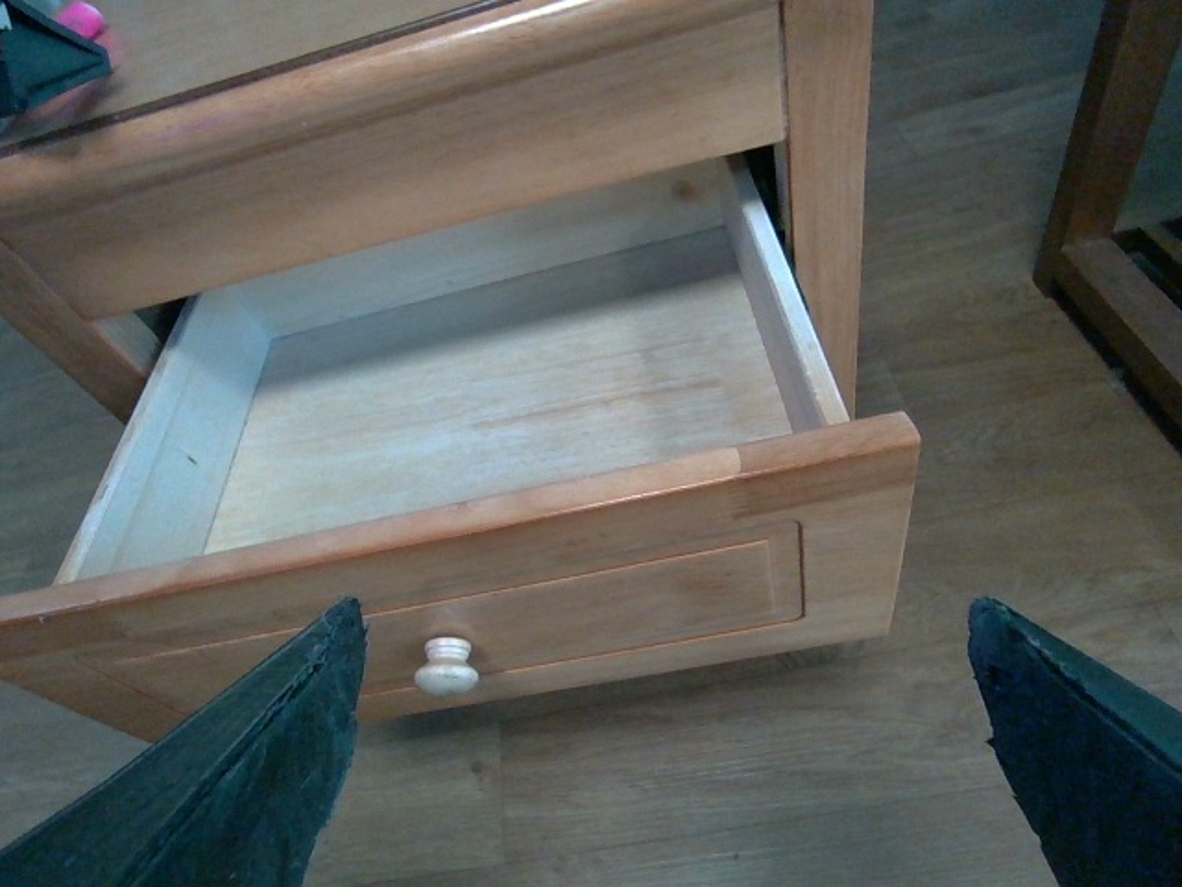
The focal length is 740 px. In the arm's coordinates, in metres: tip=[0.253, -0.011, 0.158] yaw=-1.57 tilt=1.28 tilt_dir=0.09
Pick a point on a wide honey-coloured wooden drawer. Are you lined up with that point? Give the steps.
Wide honey-coloured wooden drawer: at (610, 584)
Spot straight below the gripper: below the image
Error right in the image ≈ -0.039 m
Error up in the image ≈ 0.095 m
Image right, in the arm's axes = (cos(yaw), sin(yaw)) = (cos(-1.57), sin(-1.57)) = (0.001, -1.000)
Image up, in the arm's axes = (-sin(yaw), cos(yaw)) = (1.000, 0.001)
Move = error right × image right + error up × image up = -0.039 × (0.001, -1.000) + 0.095 × (1.000, 0.001) = (0.095, 0.039) m
Goal = tip + move = (0.253, -0.011) + (0.095, 0.039) = (0.348, 0.028) m
Length of the move = √(0.095² + 0.039²) = 0.103 m
Lined up (within 0.02 m)? 0.103 ≥ 0.02, so no
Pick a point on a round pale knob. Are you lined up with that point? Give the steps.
Round pale knob: at (442, 666)
Spot straight below the gripper: below the image
Error right in the image ≈ -0.110 m
Error up in the image ≈ 0.078 m
Image right, in the arm's axes = (cos(yaw), sin(yaw)) = (cos(-1.57), sin(-1.57)) = (0.001, -1.000)
Image up, in the arm's axes = (-sin(yaw), cos(yaw)) = (1.000, 0.001)
Move = error right × image right + error up × image up = -0.110 × (0.001, -1.000) + 0.078 × (1.000, 0.001) = (0.078, 0.110) m
Goal = tip + move = (0.253, -0.011) + (0.078, 0.110) = (0.331, 0.099) m
Length of the move = √(0.078² + 0.110²) = 0.135 m
Lined up (within 0.02 m)? 0.135 ≥ 0.02, so no
